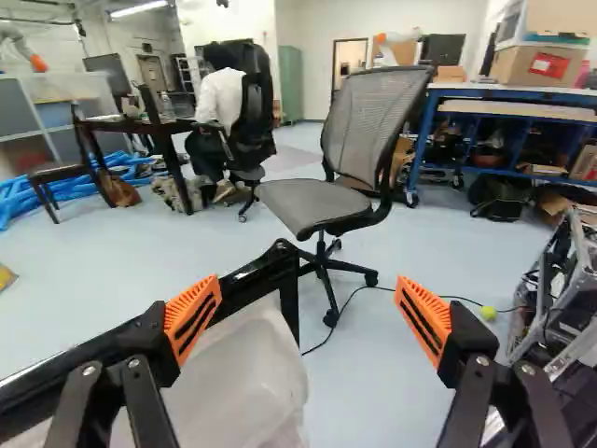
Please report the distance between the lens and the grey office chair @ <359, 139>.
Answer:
39.6 inches.
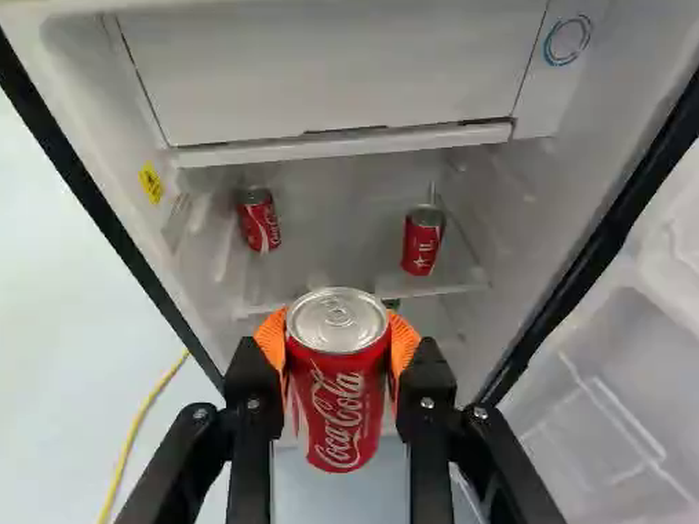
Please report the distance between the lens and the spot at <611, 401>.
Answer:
11.3 inches.
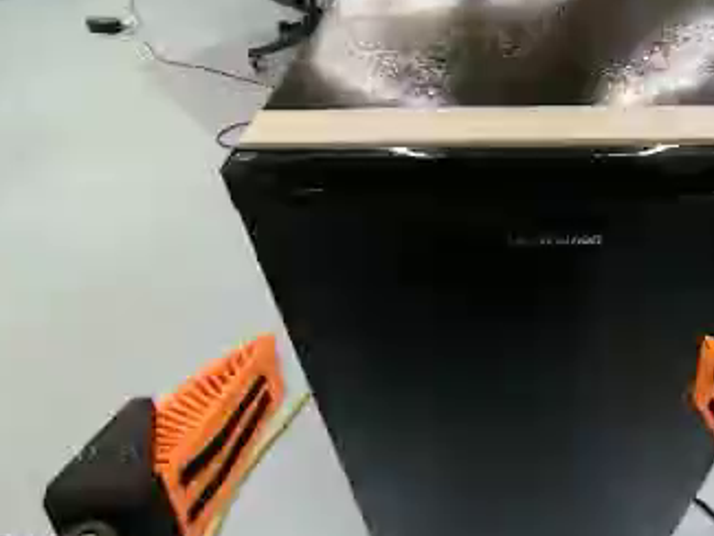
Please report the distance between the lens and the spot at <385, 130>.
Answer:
15.8 inches.
